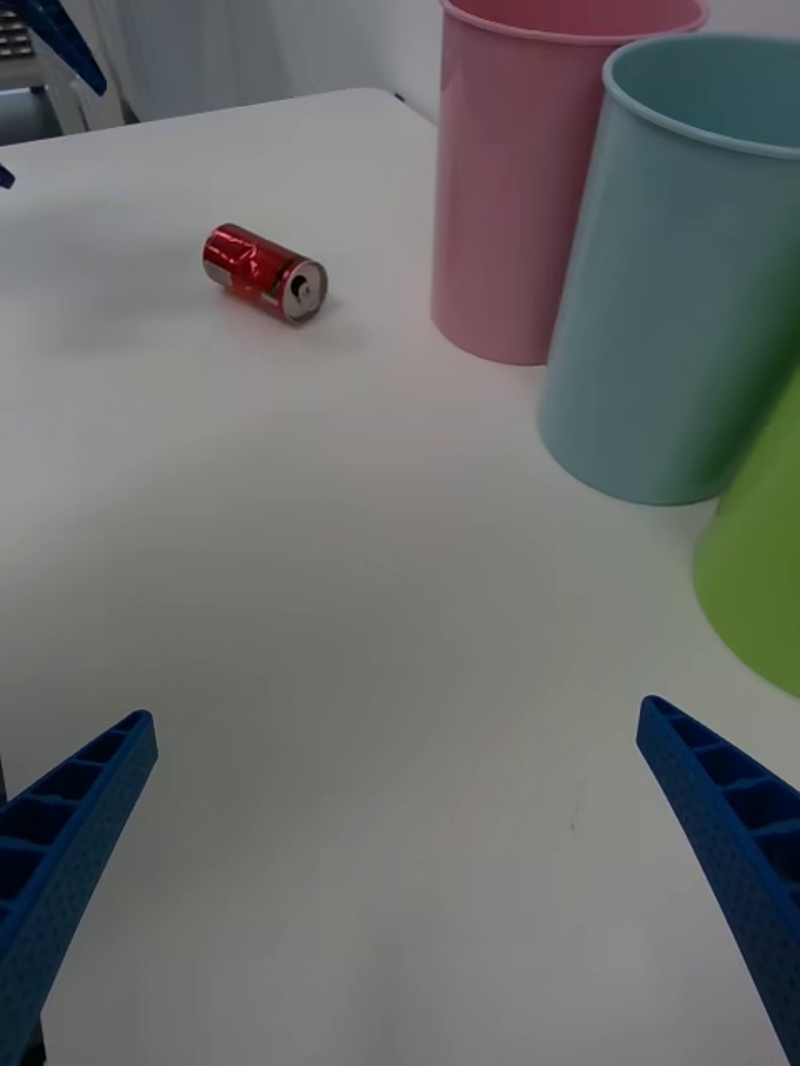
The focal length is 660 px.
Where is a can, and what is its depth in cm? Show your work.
Pixel: (262, 272)
Endpoints: (204, 243), (322, 302)
Size in the image = √((322 - 204)² + (302 - 243)²) = 132 px
Physical size ≈ 11.1 cm
Distance from the camera = focal length × physical size / size in the image = 660 × 11.1 / 132 = 55.5 cm
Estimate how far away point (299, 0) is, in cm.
101.0
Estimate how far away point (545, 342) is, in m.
0.512
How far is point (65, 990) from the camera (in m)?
0.262
